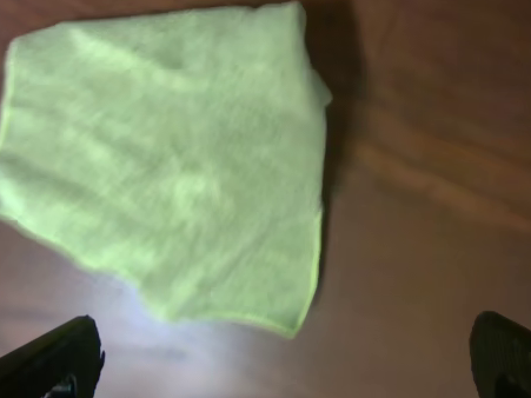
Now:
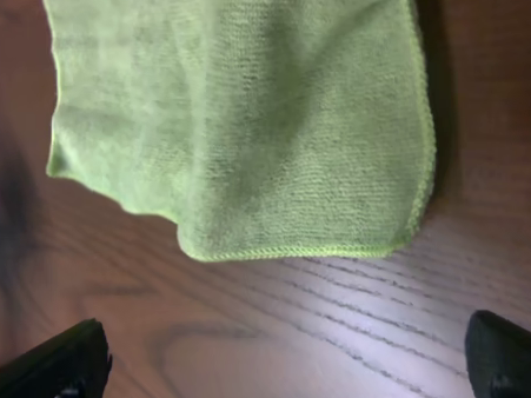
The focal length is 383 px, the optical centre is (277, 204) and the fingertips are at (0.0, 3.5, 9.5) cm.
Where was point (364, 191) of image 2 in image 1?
[276, 292]
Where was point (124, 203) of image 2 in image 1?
[81, 257]
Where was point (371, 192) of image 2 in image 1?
[280, 293]
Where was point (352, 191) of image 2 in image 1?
[269, 291]
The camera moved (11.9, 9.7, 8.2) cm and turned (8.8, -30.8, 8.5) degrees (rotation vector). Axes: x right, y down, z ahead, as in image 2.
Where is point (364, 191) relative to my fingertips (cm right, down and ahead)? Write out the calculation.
In image 1: (276, 292)
Lens distortion: small
Without the rotation = (276, 292) rotated by (-8.8, 30.8, -8.5) degrees = (533, 361)
Shift in y = 361 - 191 = 170 px
Pixels from centre = 361 - 204 = 157 px
Depth = (focal length · move down - pixels from centre · move ahead) / shift = (383 · 9.7 - 157 · 8.2) / 170 = (3715.1 - 1287.4) / 170 = 2427.7 / 170 = 14.3 cm
Right of the camera = (x - centre x) · depth / focal length = (364 - 277) · 14.3 / 383 = 3.2 cm
Down from the camera = (y - centre y) · depth / focal length = (191 - 204) · 14.3 / 383 = -0.5 cm
From the fingertips = (right, down, depth) - fingertips = (3.2, -0.5, 14.3) - (0.0, 3.5, 9.5) = (3.2, -4.0, 4.8) cm
Between the fingers? no
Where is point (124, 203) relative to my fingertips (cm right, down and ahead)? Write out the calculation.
In image 1: (81, 257)
Lens distortion: small
Without the rotation = (81, 257) rotated by (-8.8, 30.8, -8.5) degrees = (312, 323)
Shift in x = 312 - 124 = 188 px
Pixels from centre = 312 - 277 = 35 px
Depth = (focal length · move right - pixels from centre · move ahead) / shift = (383 · 11.9 - 35 · 8.2) / 188 = (4557.7 - 287) / 188 = 4270.7 / 188 = 22.7 cm
Right of the camera = (x - centre x) · depth / focal length = (124 - 277) · 22.7 / 383 = -9.1 cm
Down from the camera = (y - centre y) · depth / focal length = (203 - 204) · 22.7 / 383 = -0.1 cm
From the fingertips = (right, down, depth) - fingertips = (-9.1, -0.1, 22.7) - (0.0, 3.5, 9.5) = (-9.1, -3.6, 13.2) cm
Between the fingers? no
